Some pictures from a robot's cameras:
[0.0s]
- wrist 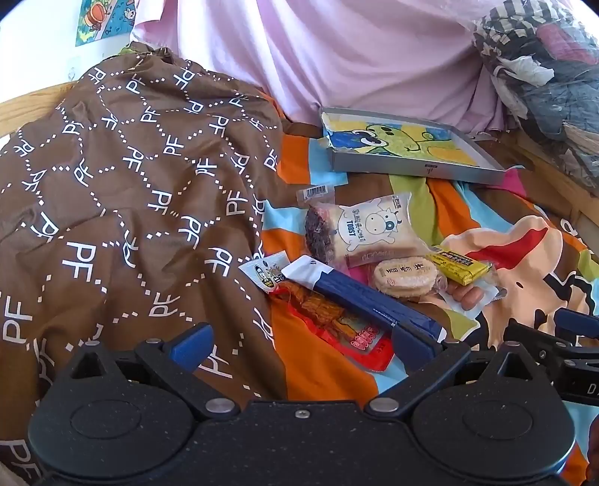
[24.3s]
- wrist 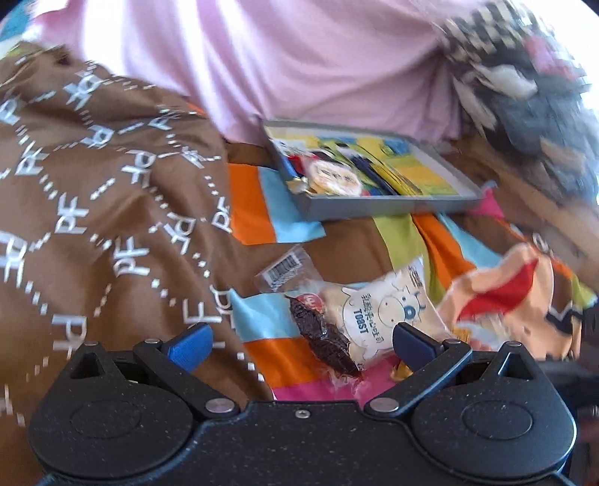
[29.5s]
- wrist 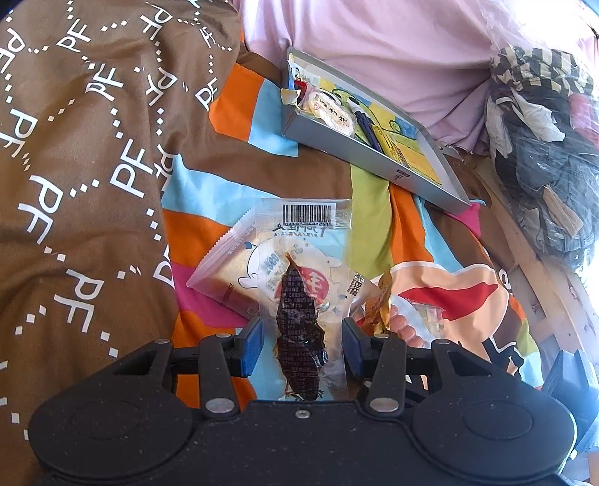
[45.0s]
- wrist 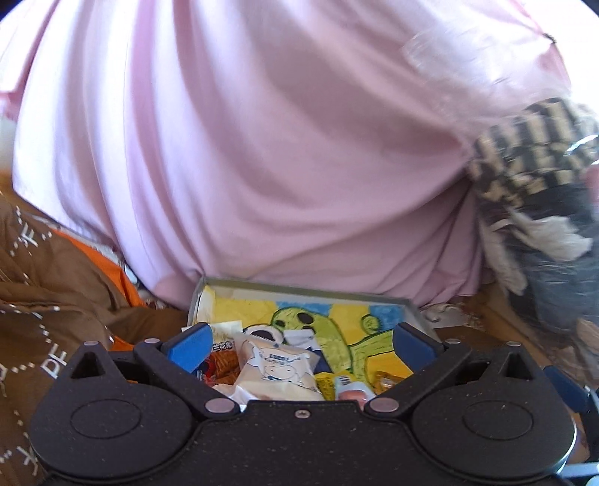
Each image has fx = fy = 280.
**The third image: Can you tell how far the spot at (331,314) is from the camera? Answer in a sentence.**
The camera is 141 mm from the spot at (331,314).

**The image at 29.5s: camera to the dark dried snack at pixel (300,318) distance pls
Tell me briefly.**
138 mm, roughly.

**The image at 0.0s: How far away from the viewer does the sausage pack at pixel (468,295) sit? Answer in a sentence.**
The sausage pack at pixel (468,295) sits about 291 mm away.

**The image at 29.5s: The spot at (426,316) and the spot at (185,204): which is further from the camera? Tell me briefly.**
Farther: the spot at (426,316)

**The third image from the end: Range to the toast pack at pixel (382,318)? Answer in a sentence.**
I'd estimate 241 mm.

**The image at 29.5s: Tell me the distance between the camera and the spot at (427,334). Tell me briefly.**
Roughly 278 mm.

